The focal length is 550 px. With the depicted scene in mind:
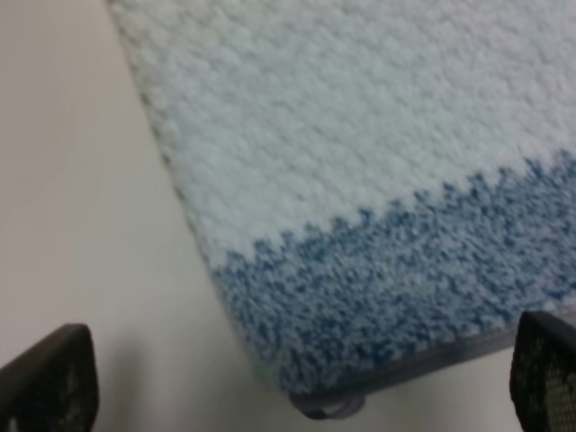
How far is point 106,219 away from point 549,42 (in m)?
0.138

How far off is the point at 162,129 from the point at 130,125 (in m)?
0.010

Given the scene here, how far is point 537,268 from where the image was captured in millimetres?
161

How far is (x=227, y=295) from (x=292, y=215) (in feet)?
0.105

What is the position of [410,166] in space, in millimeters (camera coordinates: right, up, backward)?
(35, 15, -159)

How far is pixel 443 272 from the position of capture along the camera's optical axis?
0.163 metres

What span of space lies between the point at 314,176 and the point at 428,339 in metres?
0.059

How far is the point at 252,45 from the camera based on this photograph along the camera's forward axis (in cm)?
14.9

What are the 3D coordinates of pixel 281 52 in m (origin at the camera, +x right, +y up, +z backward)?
(-0.003, 0.045, -0.150)

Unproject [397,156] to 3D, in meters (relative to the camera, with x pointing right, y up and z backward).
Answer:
(0.031, 0.018, -0.158)

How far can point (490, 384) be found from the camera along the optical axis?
19.9 cm

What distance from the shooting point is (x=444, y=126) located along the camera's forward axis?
158 millimetres

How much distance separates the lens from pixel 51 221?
0.166m

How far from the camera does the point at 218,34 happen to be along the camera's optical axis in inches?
5.82

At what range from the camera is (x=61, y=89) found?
15.4 cm

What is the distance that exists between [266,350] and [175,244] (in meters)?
0.043

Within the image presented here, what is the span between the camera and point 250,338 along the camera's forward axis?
6.51 inches

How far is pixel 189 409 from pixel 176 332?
3.0cm
